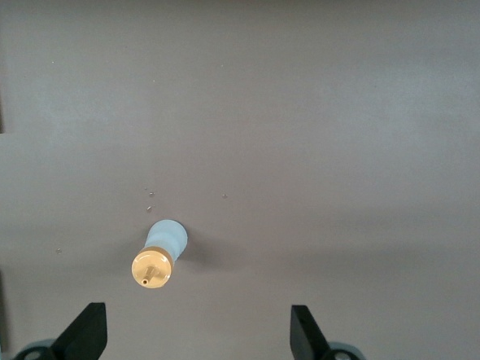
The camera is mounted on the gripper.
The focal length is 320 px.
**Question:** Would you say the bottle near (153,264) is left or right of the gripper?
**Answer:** left

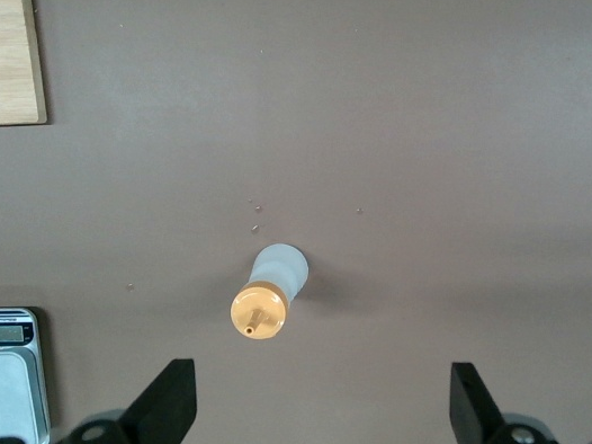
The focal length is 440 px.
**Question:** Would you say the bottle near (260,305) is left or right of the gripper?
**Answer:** left

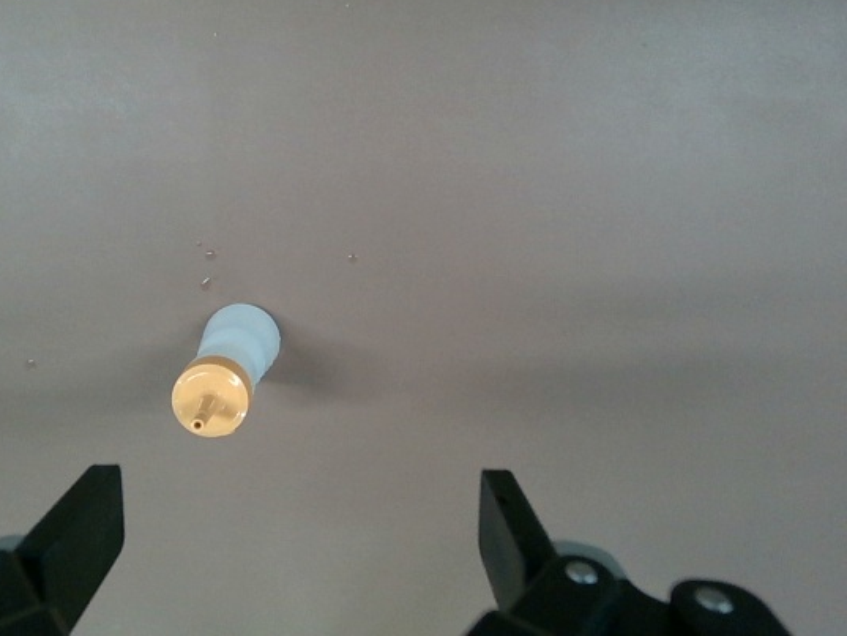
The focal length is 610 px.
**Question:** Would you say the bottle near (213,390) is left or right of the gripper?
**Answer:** left

